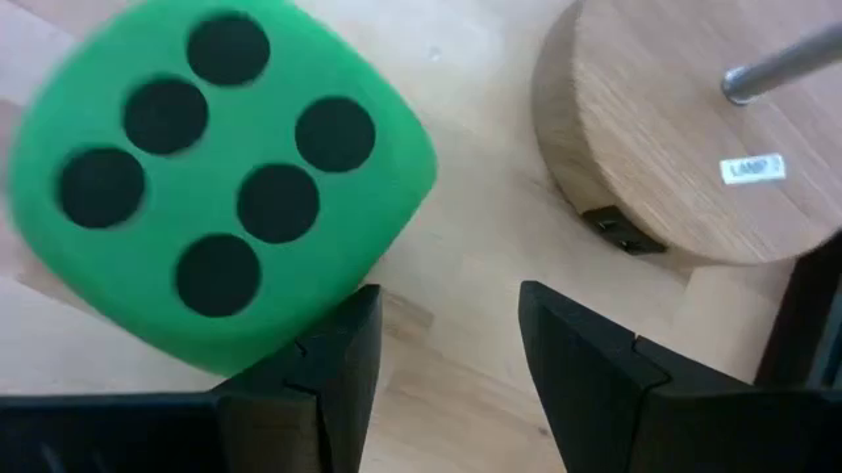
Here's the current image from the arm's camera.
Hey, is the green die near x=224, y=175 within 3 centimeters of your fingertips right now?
nope
